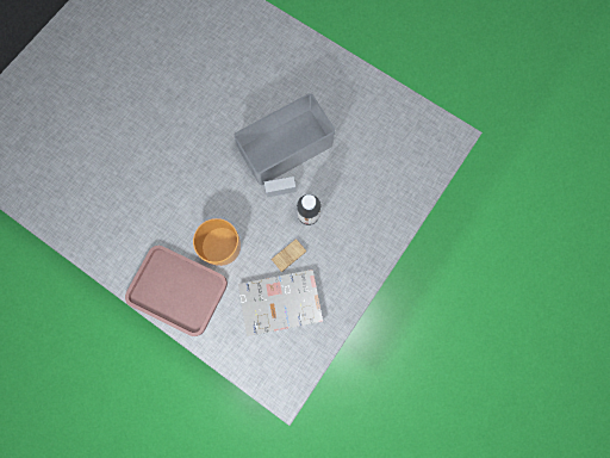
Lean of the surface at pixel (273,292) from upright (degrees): 90
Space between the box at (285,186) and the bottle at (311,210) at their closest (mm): 37
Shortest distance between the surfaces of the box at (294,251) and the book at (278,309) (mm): 9
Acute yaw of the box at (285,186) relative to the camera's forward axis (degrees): 80
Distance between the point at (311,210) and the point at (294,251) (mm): 118
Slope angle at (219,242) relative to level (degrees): 0
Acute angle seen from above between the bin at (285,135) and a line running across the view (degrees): 30
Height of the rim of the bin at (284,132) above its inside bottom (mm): 76
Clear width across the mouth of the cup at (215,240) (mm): 95
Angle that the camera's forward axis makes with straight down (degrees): 13
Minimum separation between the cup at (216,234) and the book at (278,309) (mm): 53
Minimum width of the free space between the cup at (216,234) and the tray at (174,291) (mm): 12
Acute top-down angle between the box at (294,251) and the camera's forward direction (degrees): 51
